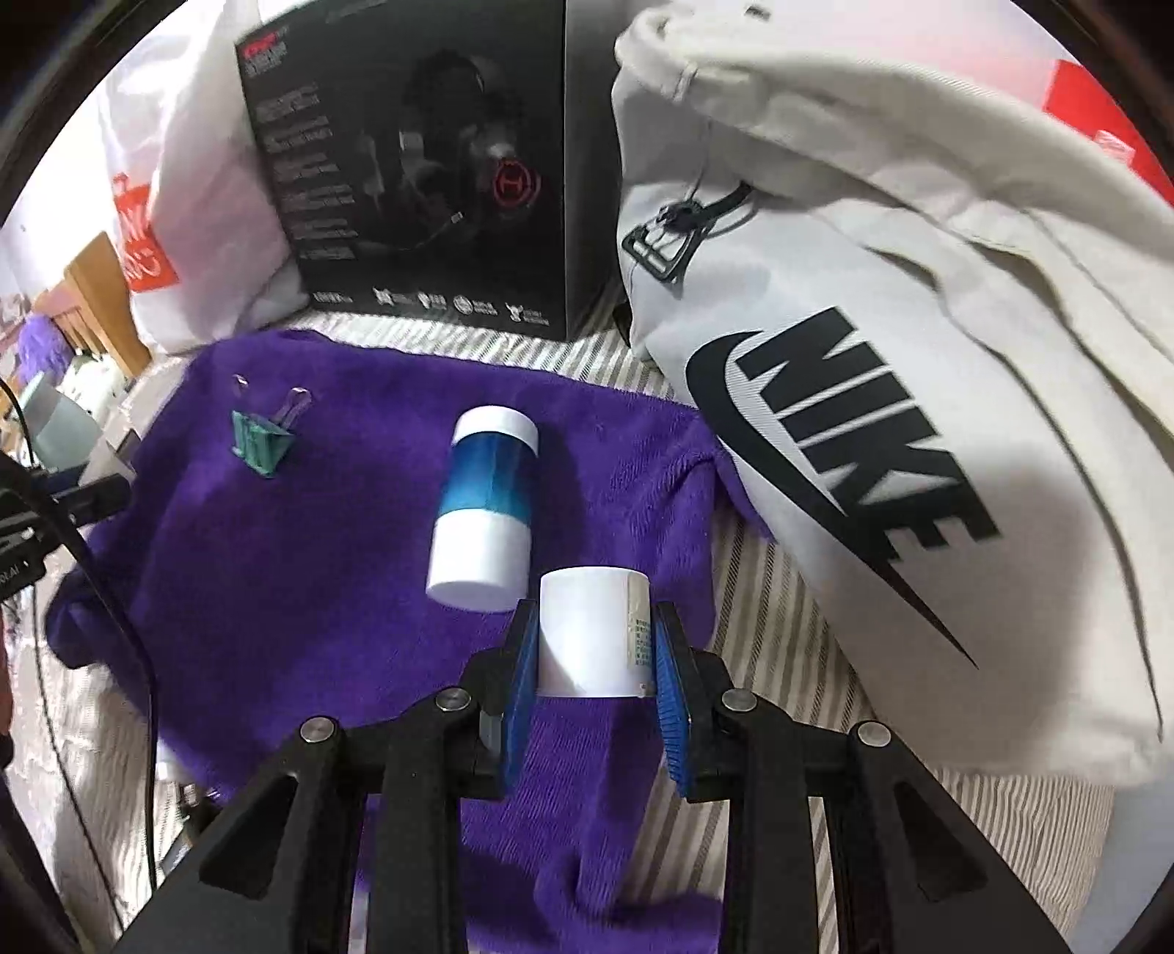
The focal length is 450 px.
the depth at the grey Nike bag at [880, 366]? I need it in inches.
around 4 in

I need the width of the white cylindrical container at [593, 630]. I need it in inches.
around 1 in

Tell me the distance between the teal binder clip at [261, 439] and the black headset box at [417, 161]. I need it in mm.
around 163 mm

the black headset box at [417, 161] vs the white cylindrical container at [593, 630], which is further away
the black headset box

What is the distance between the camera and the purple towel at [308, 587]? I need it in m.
around 0.17 m

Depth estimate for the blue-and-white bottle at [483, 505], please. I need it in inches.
around 6 in

